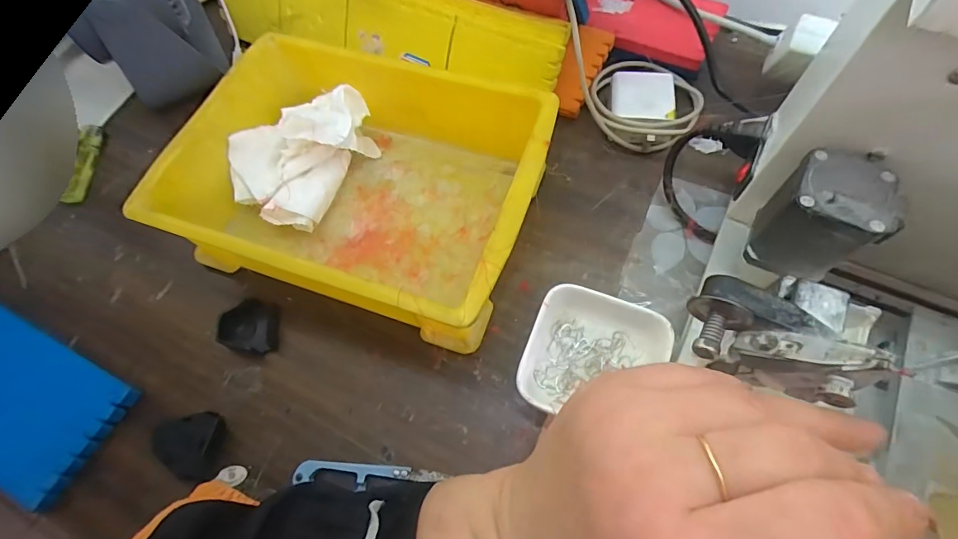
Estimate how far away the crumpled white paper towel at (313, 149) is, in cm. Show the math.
Edges: (231, 182), (369, 113)
Physical size: about 12.1 cm
Apparent size = sqrt((369 - 231)^2 + (182 - 113)^2) = 154 px
Focal length: about 460 px
Depth = focal length * physical size / apparent size = 460 * 12.1 / 154 = 36.1 cm
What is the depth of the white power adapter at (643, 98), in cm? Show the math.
Edges: (610, 95), (675, 95)
Physical size: about 5.3 cm
Apparent size = 675 - 610 = 65 px
Depth = focal length * physical size / apparent size = 460 * 5.3 / 65 = 37.5 cm
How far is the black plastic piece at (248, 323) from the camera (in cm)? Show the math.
Edges: (216, 327), (280, 327)
Physical size: about 4.5 cm
Apparent size = 280 - 216 = 64 px
Depth = focal length * physical size / apparent size = 460 * 4.5 / 64 = 32.3 cm
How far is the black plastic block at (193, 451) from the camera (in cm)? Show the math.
Edges: (150, 439), (225, 439)
Physical size: about 4.8 cm
Apparent size = 225 - 150 = 75 px
Depth = focal length * physical size / apparent size = 460 * 4.8 / 75 = 29.4 cm
